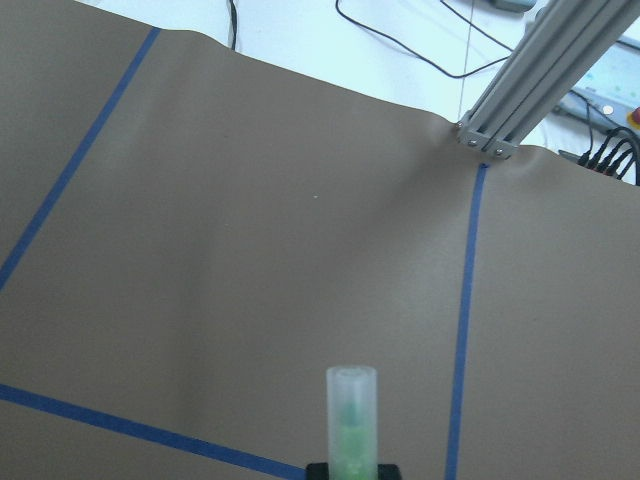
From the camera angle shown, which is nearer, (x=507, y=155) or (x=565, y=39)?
(x=565, y=39)

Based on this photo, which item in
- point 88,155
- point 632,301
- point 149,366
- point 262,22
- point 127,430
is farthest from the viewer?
point 262,22

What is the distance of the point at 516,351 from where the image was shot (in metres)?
0.441

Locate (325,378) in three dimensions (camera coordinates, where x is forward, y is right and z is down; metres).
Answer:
(0.396, 0.005, 0.116)

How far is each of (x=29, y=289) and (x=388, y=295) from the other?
0.310 meters

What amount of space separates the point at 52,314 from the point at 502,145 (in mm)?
476

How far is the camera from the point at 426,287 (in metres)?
0.452

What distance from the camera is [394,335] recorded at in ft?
1.392

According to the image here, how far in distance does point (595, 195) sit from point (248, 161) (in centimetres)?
40.4

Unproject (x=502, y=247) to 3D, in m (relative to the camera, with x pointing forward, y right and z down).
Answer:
(0.489, 0.192, 0.006)

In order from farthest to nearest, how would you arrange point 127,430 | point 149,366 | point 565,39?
point 565,39 → point 149,366 → point 127,430

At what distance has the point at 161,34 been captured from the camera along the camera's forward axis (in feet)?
1.716

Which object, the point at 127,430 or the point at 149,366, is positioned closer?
the point at 127,430

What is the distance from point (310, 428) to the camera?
376 millimetres

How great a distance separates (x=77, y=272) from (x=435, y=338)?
322 mm

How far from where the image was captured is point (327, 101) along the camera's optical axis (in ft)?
1.735

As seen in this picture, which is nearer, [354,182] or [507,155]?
[354,182]

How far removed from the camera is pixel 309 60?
701mm

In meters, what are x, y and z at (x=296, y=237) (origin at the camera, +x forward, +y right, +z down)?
(0.448, -0.023, -0.004)

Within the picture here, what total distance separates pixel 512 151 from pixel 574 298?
174mm

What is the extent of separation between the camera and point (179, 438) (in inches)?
13.99

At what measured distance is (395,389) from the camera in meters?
0.403

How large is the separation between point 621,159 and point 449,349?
0.434 m
